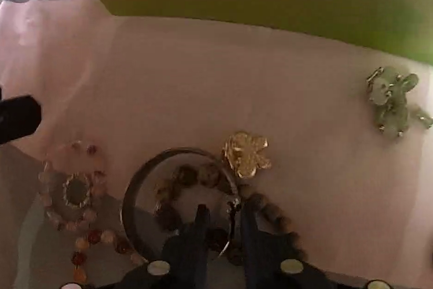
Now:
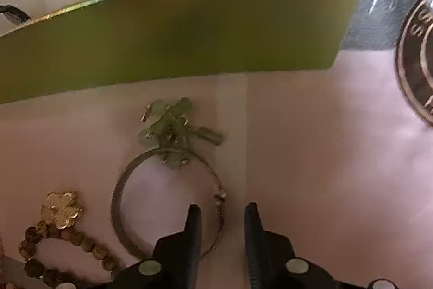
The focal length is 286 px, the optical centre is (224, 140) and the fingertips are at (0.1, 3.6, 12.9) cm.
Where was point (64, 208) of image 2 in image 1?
[254, 154]
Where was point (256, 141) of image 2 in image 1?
out of view
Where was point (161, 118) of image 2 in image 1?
[393, 84]
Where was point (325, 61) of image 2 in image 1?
out of view
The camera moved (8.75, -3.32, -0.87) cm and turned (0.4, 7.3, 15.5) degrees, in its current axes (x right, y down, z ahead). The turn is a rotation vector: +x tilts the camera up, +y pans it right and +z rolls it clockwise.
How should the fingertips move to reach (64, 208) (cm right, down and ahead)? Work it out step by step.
In image 1: (254, 154)
Lens distortion: too large to triangulate
Depth by eye ≈ 14.1 cm
Right of the camera ≈ -9.1 cm
Down from the camera ≈ 3.9 cm
Offset = (right, down, depth) - fingertips = (-9.1, 3.9, 14.1) - (0.1, 3.6, 12.9) = (-9.2, 0.3, 1.2) cm
Would closing now pinch that exact spot? no
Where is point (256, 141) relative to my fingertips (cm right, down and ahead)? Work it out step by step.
In image 1: out of view, so can't triangulate
Depth by eye ≈ 14.0 cm
Right of the camera = (x - centre x) · depth / focal length = (256 - 224) · 14.0 / 286 = 1.6 cm
Down from the camera = (y - centre y) · depth / focal length = (141 - 140) · 14.0 / 286 = 0.0 cm
Offset = (right, down, depth) - fingertips = (1.6, 0.0, 14.0) - (0.1, 3.6, 12.9) = (1.5, -3.6, 1.1) cm
Would closing now pinch that exact spot? no
